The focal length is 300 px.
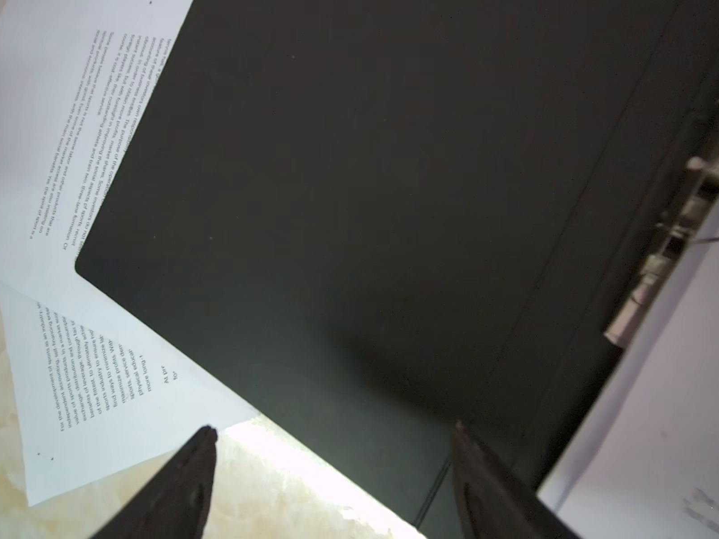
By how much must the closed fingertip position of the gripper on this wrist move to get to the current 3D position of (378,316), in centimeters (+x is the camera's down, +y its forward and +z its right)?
(-3.0, 4.9, 1.9)

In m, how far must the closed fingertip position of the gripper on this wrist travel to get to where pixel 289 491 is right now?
0.08

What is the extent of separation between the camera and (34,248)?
0.599ft

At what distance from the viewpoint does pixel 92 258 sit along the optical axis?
0.17 meters

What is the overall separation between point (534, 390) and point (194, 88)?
0.23 metres

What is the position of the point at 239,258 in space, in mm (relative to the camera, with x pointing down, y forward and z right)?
(-5, 156, -64)

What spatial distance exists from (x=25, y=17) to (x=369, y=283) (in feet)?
1.05

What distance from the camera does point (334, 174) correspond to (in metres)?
0.15

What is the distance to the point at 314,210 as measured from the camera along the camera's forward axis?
0.15m

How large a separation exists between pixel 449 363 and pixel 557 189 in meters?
0.08

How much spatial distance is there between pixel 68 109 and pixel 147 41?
0.07 meters

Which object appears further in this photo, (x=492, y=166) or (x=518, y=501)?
(x=492, y=166)

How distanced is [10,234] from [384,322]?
263mm

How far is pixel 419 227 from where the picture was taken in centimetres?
14.3

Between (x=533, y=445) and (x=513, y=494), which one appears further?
(x=533, y=445)

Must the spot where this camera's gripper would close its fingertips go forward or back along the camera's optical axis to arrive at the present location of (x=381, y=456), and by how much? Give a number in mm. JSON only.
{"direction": "forward", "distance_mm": 44}

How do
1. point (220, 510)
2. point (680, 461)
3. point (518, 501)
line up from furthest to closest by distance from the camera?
1. point (220, 510)
2. point (680, 461)
3. point (518, 501)

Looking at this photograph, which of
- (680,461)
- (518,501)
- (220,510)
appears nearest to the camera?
(518,501)

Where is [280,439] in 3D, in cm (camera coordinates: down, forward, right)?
(7.9, 14.7, -4.0)

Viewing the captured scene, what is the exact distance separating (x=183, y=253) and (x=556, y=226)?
0.18 metres

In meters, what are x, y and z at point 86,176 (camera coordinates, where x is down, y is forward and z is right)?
(-0.057, 0.180, -0.179)

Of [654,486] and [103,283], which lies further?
[103,283]

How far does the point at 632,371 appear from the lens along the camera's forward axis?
12.4 centimetres

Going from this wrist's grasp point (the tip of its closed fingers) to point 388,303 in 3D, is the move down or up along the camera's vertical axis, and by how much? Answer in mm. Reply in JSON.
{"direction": "up", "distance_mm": 36}

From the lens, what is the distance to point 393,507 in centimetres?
13.5

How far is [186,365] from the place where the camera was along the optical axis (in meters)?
0.16

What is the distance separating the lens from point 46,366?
0.571 ft
